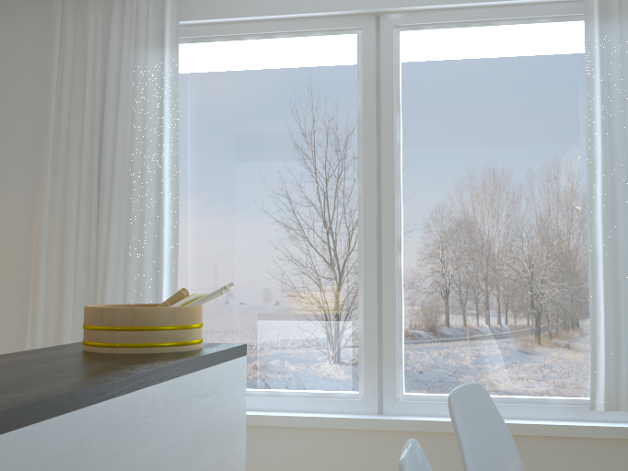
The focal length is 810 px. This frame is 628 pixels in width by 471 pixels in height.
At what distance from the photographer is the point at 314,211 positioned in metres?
3.97

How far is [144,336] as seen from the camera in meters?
2.49

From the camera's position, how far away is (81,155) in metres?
4.07

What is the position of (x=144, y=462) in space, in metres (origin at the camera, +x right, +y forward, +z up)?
(-0.41, 2.01, -0.54)

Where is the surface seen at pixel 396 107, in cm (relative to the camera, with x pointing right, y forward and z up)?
(40, 390, 62)

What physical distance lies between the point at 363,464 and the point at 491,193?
1375mm

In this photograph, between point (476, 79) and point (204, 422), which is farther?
point (476, 79)

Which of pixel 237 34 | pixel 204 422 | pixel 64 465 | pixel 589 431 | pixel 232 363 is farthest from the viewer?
pixel 237 34

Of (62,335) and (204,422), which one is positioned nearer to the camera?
(204,422)

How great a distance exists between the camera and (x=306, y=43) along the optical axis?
4024 millimetres

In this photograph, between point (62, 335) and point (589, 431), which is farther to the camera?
point (62, 335)

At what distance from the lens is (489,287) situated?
12.4 ft

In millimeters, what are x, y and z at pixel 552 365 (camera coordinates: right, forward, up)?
(1076, 3707, -587)

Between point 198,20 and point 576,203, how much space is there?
2.04m

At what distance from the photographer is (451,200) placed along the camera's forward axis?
384cm

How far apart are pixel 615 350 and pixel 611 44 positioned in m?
1.35

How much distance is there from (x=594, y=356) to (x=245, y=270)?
1662 mm

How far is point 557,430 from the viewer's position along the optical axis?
3.56m

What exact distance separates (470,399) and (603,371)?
5.16 feet

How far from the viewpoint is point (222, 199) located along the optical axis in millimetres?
4072

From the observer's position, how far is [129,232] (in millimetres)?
3960

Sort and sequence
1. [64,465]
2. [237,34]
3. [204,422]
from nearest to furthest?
[64,465]
[204,422]
[237,34]

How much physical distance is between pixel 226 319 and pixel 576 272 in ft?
5.49
